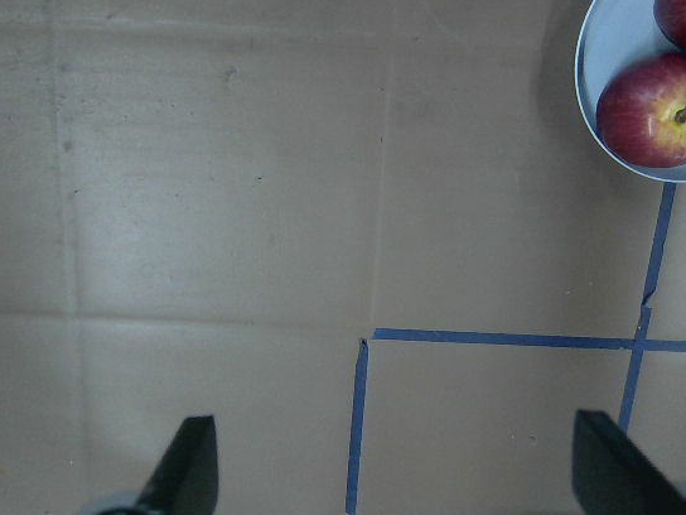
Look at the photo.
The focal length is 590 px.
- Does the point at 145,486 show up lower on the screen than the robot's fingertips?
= yes
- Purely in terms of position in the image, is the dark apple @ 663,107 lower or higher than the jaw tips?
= higher
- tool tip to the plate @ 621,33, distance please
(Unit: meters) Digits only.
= 0.38
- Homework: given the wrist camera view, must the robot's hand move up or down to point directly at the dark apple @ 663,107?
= up
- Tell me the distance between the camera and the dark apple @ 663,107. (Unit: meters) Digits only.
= 0.38
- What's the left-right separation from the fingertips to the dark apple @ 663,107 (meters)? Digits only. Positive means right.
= +0.19
